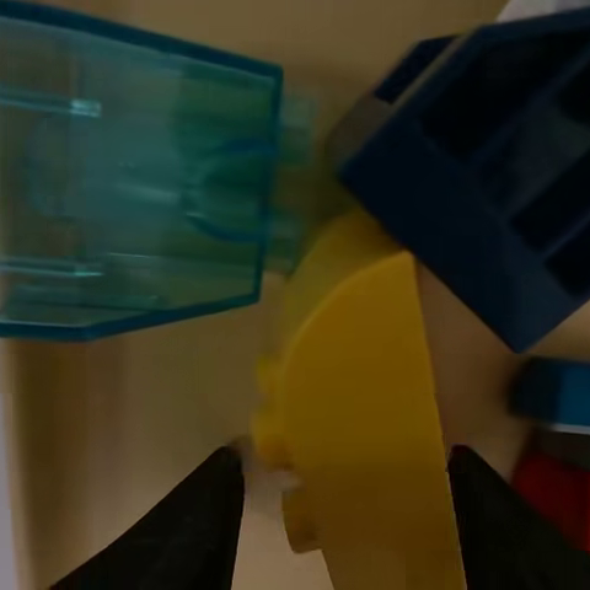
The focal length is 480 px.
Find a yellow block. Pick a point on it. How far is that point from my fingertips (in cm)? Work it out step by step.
Where the fingertips would meet: at (340, 474), depth ≈ 9.5 cm
Yellow block: at (347, 420), depth ≈ 6.6 cm
Forward = object depth − fingertip depth = 6.6 − 9.5 = -2.9 cm
Right of the fingertips ≈ 0.1 cm
Down from the fingertips ≈ -1.8 cm
Distance = √(forward² + right² + down²) = √((-2.9)² + 0.1² + (-1.8)²) = 3.4 cm
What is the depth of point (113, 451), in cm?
9.7
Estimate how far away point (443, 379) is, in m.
0.101
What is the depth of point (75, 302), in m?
0.061
